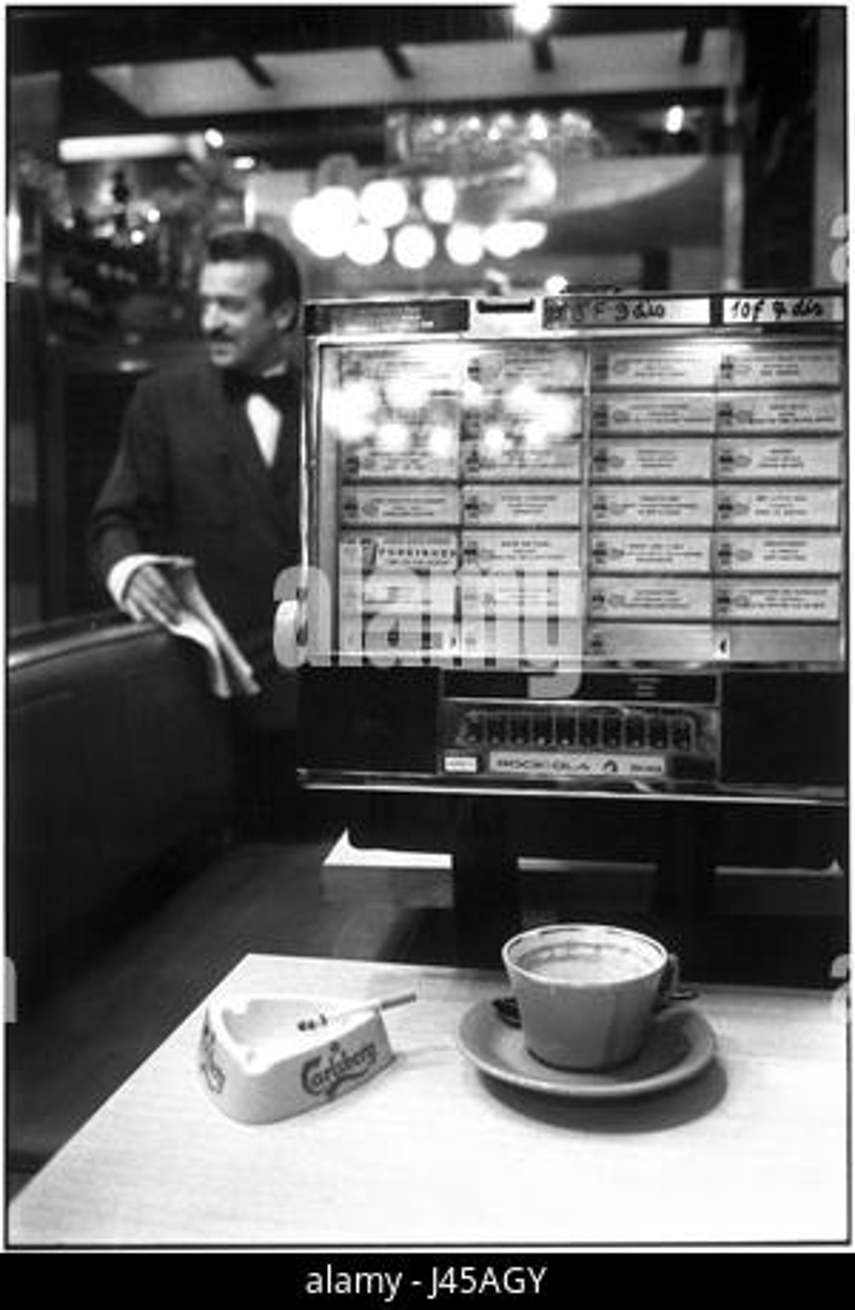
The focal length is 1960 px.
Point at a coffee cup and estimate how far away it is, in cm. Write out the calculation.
Pixel: (588, 992)
Endpoints: (511, 989), (674, 992)
Apparent size = sqrt((674 - 511)^2 + (992 - 989)^2) = 163 px
Actual size ≈ 9.9 cm
Depth = focal length * actual size / apparent size = 1960 * 9.9 / 163 = 119.0 cm
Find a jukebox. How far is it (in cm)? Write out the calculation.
Pixel: (582, 559)
Endpoints: (309, 457), (845, 656)
Apparent size = sqrt((845 - 309)^2 + (656 - 457)^2) = 572 px
Actual size ≈ 41.2 cm
Depth = focal length * actual size / apparent size = 1960 * 41.2 / 572 = 141.2 cm
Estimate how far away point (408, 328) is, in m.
1.413
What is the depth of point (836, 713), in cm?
137.2
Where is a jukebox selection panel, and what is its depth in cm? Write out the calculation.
Pixel: (591, 502)
Endpoints: (334, 496), (842, 502)
Apparent size = sqrt((842 - 334)^2 + (502 - 496)^2) = 508 px
Actual size ≈ 36.7 cm
Depth = focal length * actual size / apparent size = 1960 * 36.7 / 508 = 141.6 cm
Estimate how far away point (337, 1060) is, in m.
1.210
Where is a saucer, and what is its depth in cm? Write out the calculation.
Pixel: (628, 1080)
Endpoints: (463, 1052), (711, 1057)
Apparent size = sqrt((711 - 463)^2 + (1057 - 1052)^2) = 248 px
Actual size ≈ 15.5 cm
Depth = focal length * actual size / apparent size = 1960 * 15.5 / 248 = 122.5 cm
